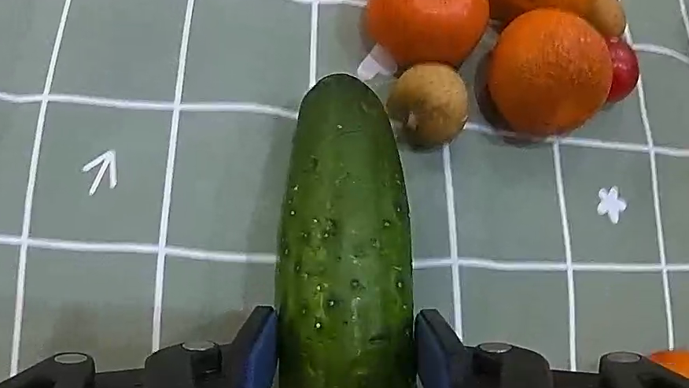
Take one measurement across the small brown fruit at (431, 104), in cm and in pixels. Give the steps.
True size ≈ 2.7 cm
Endpoints: (407, 70), (454, 136)
Size in the image = √((454 − 407)² + (136 − 70)²) = 81 px
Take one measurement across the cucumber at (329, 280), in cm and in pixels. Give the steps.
True size ≈ 3.5 cm
Endpoints: (276, 283), (411, 277)
Size in the image = √((411 − 276)² + (283 − 277)²) = 135 px
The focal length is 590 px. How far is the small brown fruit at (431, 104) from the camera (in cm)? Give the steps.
Depth = focal length × true size ÷ size in the image = 590 × 2.7 ÷ 81 = 19.7 cm
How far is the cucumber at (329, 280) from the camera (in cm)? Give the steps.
Depth = focal length × true size ÷ size in the image = 590 × 3.5 ÷ 135 = 15.3 cm
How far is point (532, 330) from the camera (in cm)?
18.9
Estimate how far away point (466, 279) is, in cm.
19.0
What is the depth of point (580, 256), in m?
0.203
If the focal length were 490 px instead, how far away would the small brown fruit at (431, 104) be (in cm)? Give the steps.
Depth = focal length × true size ÷ size in the image = 490 × 2.7 ÷ 81 = 16.3 cm
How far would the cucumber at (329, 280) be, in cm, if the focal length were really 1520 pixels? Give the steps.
Depth = focal length × true size ÷ size in the image = 1520 × 3.5 ÷ 135 = 39.4 cm
